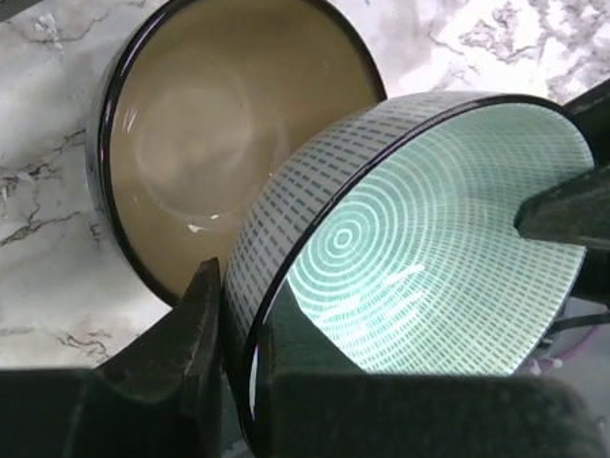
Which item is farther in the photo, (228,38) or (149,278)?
(228,38)

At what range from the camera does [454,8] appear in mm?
341

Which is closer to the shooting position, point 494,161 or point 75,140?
point 494,161

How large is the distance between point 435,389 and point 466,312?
147mm

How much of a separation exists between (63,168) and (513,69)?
1.064ft

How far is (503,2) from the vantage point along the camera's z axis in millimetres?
373

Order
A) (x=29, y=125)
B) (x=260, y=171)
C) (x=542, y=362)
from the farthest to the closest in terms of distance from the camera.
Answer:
(x=542, y=362), (x=260, y=171), (x=29, y=125)

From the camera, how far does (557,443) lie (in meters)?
0.03

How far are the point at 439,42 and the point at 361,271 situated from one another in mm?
220

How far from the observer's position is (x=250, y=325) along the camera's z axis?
102 millimetres

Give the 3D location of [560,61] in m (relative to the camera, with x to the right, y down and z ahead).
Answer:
(0.205, -0.135, 0.433)

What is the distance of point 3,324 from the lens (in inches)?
7.89

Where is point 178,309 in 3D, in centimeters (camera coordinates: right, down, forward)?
(-2.6, 1.6, 10.7)

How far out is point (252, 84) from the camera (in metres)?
0.23

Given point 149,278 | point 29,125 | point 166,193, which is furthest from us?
point 166,193

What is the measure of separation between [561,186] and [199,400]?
11.7 centimetres

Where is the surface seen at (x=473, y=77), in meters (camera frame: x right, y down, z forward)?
(0.114, -0.103, 0.364)

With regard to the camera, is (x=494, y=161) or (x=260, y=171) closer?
(x=494, y=161)

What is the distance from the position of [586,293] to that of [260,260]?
0.36 meters

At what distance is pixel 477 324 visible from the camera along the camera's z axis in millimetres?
172

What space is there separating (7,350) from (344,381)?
210 mm

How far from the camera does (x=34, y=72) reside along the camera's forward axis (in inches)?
7.61

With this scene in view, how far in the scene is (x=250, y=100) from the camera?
0.23 metres
